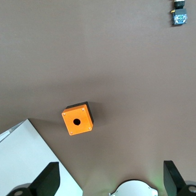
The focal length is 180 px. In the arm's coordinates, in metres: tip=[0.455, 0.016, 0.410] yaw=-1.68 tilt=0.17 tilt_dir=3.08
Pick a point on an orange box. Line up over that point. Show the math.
Orange box: pixel (77, 120)
Spot straight below the gripper: (117, 81)
Error right in the image ≈ -0.122 m
Error up in the image ≈ -0.106 m
Image right, in the arm's axes = (cos(yaw), sin(yaw)) = (cos(-1.68), sin(-1.68)) = (-0.109, -0.994)
Image up, in the arm's axes = (-sin(yaw), cos(yaw)) = (0.994, -0.109)
Move = error right · image right + error up · image up = -0.122 · (-0.109, -0.994) + (-0.106) · (0.994, -0.109) = (-0.092, 0.133) m
Goal = tip + move = (0.455, 0.016) + (-0.092, 0.133) = (0.363, 0.149) m
Distance to move = √((-0.092)² + 0.133²) = 0.162 m
Lined up before the move (within 0.02 m)? 0.162 ≥ 0.02, so no
